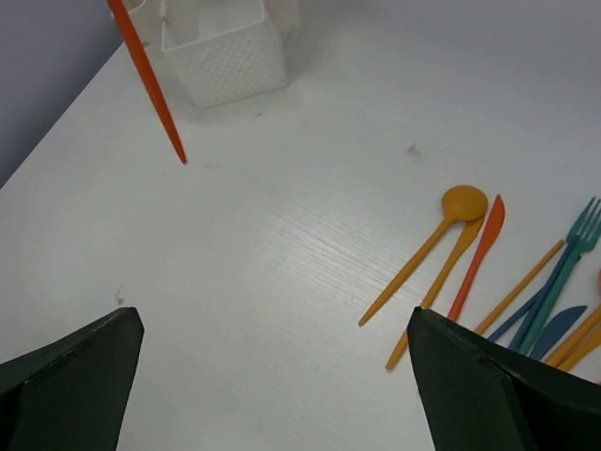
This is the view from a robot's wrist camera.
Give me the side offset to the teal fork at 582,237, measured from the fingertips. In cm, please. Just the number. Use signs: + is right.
27.1
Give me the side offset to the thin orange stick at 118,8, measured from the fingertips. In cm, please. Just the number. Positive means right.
-7.9
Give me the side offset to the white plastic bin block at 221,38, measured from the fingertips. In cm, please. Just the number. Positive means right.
-5.7
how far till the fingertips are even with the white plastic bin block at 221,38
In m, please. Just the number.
0.419
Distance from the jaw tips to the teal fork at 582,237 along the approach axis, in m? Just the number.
0.196
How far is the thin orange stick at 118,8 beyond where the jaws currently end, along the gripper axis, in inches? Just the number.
6.5
